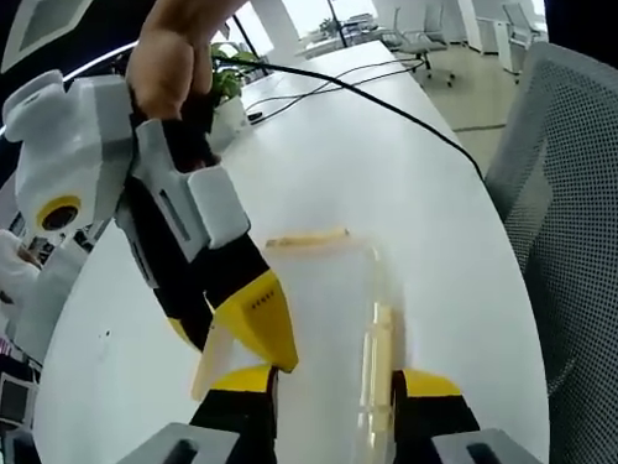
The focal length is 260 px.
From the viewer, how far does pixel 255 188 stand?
1.380 feet

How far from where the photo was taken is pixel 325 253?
0.863 feet

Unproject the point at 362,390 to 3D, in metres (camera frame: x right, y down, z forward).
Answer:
(0.036, 0.112, 0.158)

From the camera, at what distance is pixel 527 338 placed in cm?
12.6

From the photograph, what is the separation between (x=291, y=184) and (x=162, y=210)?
28.7cm

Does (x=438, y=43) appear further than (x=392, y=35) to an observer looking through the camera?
No

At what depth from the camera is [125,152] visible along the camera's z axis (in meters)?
0.093

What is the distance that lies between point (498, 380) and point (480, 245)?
11.9 cm

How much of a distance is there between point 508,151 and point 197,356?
0.387 metres

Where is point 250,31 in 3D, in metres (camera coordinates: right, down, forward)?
(-1.254, -3.878, 3.885)

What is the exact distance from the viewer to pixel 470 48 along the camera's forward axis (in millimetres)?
3472

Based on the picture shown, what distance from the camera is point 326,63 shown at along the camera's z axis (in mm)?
1099

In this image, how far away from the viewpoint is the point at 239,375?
0.096 m

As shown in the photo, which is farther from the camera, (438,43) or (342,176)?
(438,43)

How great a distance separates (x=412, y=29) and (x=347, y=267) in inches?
127.28

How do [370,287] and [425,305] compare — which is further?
[370,287]

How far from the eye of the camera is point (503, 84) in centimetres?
204.4

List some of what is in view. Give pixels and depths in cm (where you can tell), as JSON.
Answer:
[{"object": "black cable", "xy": [370, 97]}, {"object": "white table", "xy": [440, 215], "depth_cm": 23.5}, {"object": "green plant", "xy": [232, 72], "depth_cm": 62.8}, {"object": "grey mesh chair", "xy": [613, 265]}]
